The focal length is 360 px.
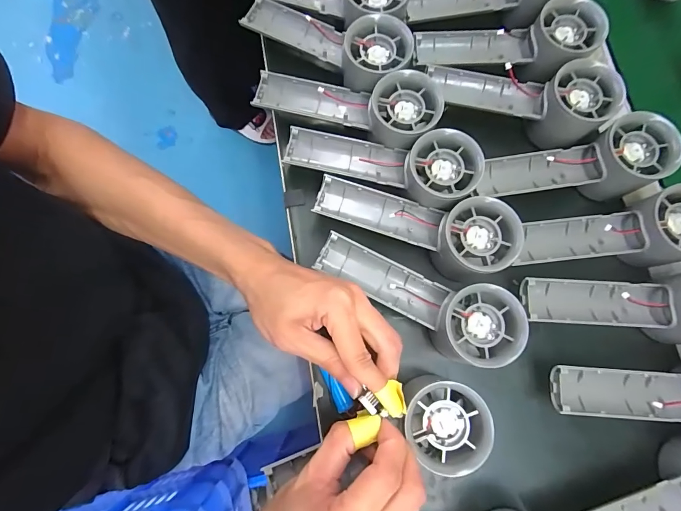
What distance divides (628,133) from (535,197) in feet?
0.27

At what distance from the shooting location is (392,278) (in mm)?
292

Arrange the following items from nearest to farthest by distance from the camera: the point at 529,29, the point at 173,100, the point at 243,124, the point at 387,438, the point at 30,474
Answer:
the point at 387,438 → the point at 30,474 → the point at 529,29 → the point at 243,124 → the point at 173,100

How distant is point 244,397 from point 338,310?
26.0 centimetres

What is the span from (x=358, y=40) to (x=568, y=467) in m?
0.39

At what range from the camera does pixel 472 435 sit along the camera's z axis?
0.24m

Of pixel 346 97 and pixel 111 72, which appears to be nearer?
pixel 346 97

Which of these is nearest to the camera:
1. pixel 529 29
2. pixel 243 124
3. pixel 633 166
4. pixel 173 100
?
pixel 633 166

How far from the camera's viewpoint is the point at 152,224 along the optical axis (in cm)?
29.8

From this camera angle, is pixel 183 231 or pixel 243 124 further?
pixel 243 124

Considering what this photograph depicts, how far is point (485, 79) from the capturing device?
32.4cm

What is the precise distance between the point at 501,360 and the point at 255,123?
0.98 m

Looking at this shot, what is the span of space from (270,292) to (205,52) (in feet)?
2.21

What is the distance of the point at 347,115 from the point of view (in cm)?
32.0

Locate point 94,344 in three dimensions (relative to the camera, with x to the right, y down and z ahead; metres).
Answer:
(-0.214, 0.077, 0.314)

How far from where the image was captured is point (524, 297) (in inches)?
11.42

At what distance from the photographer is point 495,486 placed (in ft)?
0.96

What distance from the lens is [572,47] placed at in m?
0.31

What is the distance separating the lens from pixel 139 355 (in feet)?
1.21

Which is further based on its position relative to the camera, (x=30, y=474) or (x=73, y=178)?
(x=73, y=178)

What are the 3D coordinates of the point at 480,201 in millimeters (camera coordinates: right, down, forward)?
(106, -41, 274)

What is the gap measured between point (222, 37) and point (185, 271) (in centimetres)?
46.5

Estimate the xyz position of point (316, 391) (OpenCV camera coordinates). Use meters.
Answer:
(-0.019, 0.110, 0.293)
